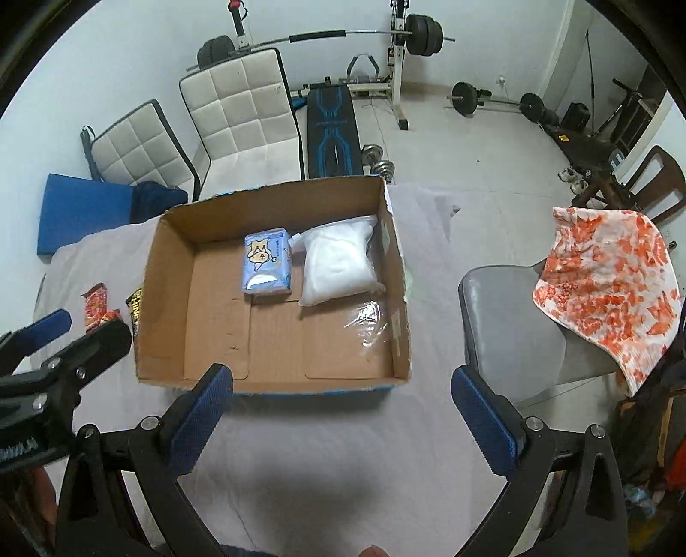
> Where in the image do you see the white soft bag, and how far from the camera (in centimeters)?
(339,262), 32.6 centimeters
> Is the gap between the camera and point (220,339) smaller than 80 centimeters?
Yes
